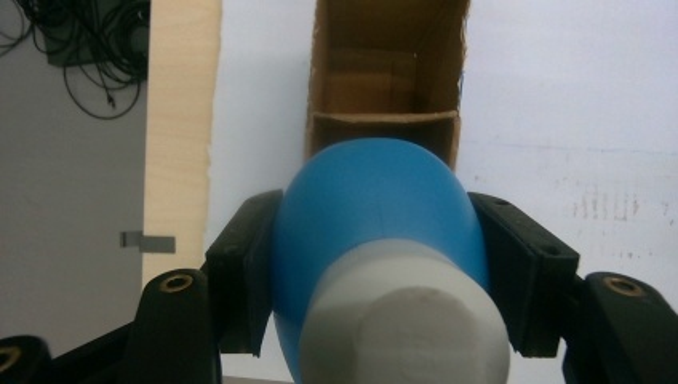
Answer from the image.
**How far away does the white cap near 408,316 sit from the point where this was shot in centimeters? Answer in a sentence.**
The camera is 5.1 cm from the white cap near 408,316.

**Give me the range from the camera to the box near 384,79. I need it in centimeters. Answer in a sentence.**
The camera is 37.0 cm from the box near 384,79.

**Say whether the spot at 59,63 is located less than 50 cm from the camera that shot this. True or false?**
False.

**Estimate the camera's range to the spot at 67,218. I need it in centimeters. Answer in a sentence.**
The spot at 67,218 sits about 113.5 cm away.

